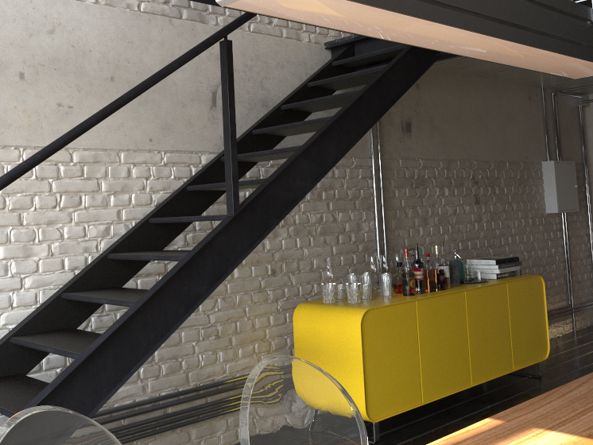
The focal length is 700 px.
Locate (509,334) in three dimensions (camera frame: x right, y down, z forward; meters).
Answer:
(1.52, 0.80, 5.22)

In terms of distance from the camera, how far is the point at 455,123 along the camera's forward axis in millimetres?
6028

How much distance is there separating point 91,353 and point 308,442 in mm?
1035

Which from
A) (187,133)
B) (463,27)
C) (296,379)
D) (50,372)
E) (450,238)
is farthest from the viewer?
(450,238)

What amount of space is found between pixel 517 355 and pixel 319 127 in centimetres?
250

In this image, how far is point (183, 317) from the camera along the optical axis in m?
2.91

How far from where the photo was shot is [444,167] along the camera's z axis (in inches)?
232

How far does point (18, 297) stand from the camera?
11.0ft

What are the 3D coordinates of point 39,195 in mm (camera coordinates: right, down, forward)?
(-1269, -130, 3424)

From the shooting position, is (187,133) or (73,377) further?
(187,133)

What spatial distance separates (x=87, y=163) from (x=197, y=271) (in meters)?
1.07

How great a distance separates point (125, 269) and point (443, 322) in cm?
217

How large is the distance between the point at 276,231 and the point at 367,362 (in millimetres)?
1000

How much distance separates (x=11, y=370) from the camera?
10.2 ft

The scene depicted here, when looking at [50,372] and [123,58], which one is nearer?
[50,372]

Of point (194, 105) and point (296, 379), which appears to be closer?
point (296, 379)

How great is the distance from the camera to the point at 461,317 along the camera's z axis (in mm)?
4807

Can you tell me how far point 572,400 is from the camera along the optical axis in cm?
222

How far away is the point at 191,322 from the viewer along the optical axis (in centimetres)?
405

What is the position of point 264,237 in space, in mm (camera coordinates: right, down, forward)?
(-147, 65, 3207)

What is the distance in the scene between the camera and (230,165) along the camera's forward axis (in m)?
3.09

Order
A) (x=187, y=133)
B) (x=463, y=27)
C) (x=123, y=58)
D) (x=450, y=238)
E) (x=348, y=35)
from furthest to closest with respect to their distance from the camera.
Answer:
(x=450, y=238) → (x=348, y=35) → (x=187, y=133) → (x=123, y=58) → (x=463, y=27)

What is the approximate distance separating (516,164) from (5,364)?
5084 mm
